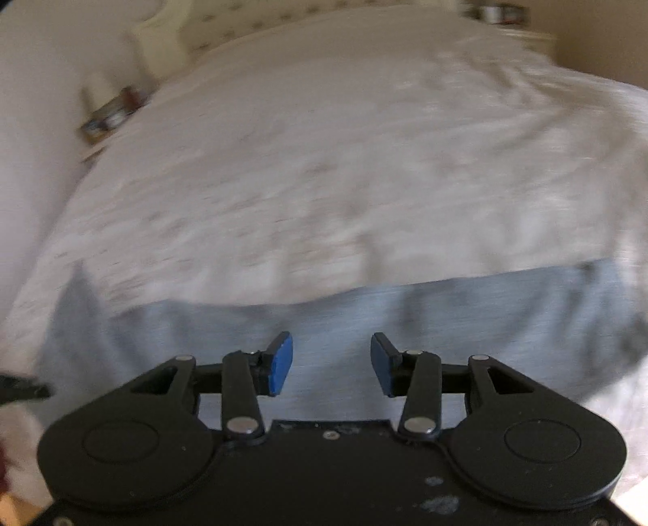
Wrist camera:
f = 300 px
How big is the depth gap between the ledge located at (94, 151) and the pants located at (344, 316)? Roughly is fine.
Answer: Depth difference is 94 centimeters.
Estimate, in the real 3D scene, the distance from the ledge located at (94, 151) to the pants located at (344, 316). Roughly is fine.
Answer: ~181 centimeters
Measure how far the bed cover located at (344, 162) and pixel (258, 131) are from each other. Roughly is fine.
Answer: Estimated: 22 centimeters.
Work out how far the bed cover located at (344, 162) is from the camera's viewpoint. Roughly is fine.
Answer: 40 centimeters from the camera.
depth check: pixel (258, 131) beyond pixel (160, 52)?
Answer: No.
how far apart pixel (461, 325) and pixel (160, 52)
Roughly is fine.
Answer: Estimated: 204 centimeters.
